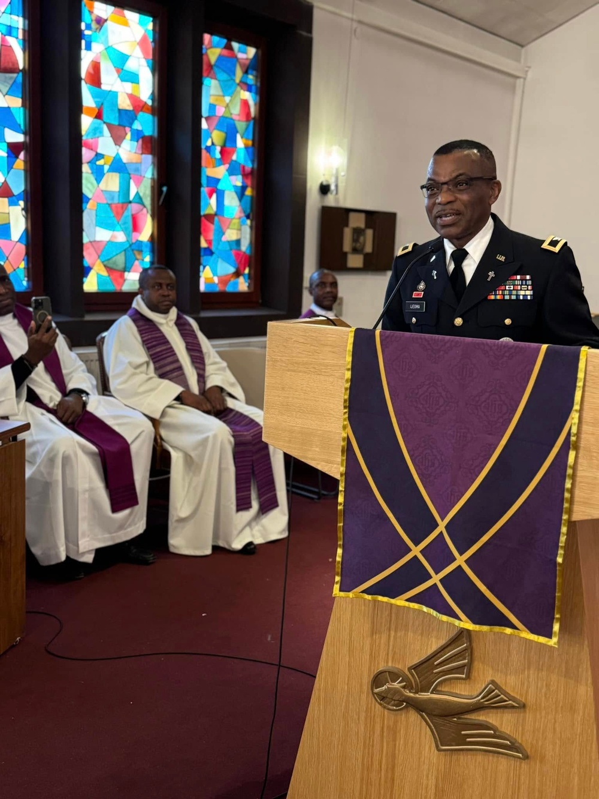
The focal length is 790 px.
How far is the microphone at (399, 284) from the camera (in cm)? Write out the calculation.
Edge pixels: (437, 240), (371, 328)
Physical size across the view ≈ 24.8 cm
Size in pixels = √((437 − 371)² + (328 − 240)²) = 110 px
Distance = focal length × physical size / size in pixels = 790 × 24.8 / 110 = 178.1 cm
